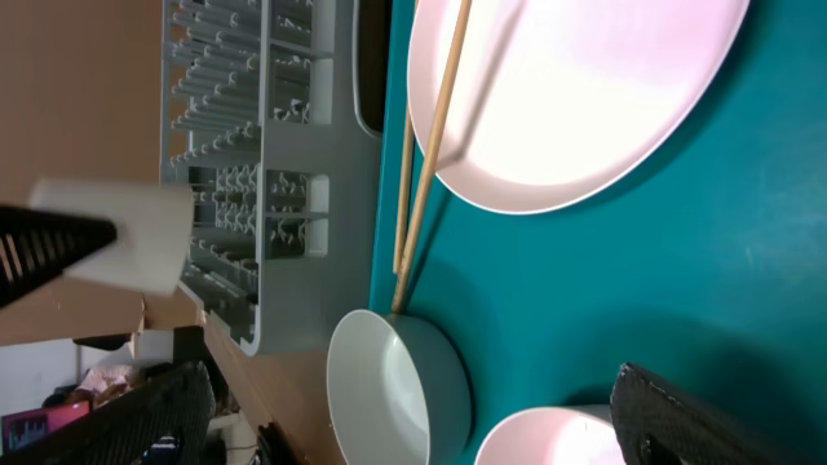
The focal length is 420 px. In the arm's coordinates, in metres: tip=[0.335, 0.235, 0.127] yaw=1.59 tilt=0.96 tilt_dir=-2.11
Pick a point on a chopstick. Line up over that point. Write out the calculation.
Chopstick: at (446, 89)
Spot straight below the gripper: (648, 317)
Gap right in the image: about -0.090 m
Gap up in the image: about 0.115 m
Image right, in the arm's axes = (cos(yaw), sin(yaw)) = (cos(1.59), sin(1.59)) = (-0.019, 1.000)
Image up, in the arm's axes = (-sin(yaw), cos(yaw)) = (-1.000, -0.019)
Move = gap right * image right + gap up * image up = -0.090 * (-0.019, 1.000) + 0.115 * (-1.000, -0.019) = (-0.113, -0.092) m
Target = tip + move = (0.335, 0.235) + (-0.113, -0.092) = (0.222, 0.143) m
Distance to move = sqrt((-0.113)^2 + (-0.092)^2) = 0.146 m
Already lined up (within 0.02 m)? 0.146 >= 0.02, so no
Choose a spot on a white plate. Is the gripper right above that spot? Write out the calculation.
White plate: at (587, 71)
Spot straight below the gripper: (648, 317)
Gap right in the image: about -0.025 m
Gap up in the image: about 0.113 m
Image right, in the arm's axes = (cos(yaw), sin(yaw)) = (cos(1.59), sin(1.59)) = (-0.019, 1.000)
Image up, in the arm's axes = (-sin(yaw), cos(yaw)) = (-1.000, -0.019)
Move = gap right * image right + gap up * image up = -0.025 * (-0.019, 1.000) + 0.113 * (-1.000, -0.019) = (-0.113, -0.027) m
Target = tip + move = (0.335, 0.235) + (-0.113, -0.027) = (0.222, 0.208) m
Distance to move = sqrt((-0.113)^2 + (-0.027)^2) = 0.116 m
Lined up (within 0.02 m)? 0.116 >= 0.02, so no
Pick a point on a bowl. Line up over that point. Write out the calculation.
Bowl: at (397, 382)
Spot straight below the gripper: (648, 317)
Gap right in the image: about -0.181 m
Gap up in the image: about -0.077 m
Image right, in the arm's axes = (cos(yaw), sin(yaw)) = (cos(1.59), sin(1.59)) = (-0.019, 1.000)
Image up, in the arm's axes = (-sin(yaw), cos(yaw)) = (-1.000, -0.019)
Move = gap right * image right + gap up * image up = -0.181 * (-0.019, 1.000) + (-0.077) * (-1.000, -0.019) = (0.080, -0.180) m
Target = tip + move = (0.335, 0.235) + (0.080, -0.180) = (0.415, 0.055) m
Distance to move = sqrt(0.080^2 + (-0.180)^2) = 0.197 m
Already lined up (within 0.02 m)? 0.197 >= 0.02, so no
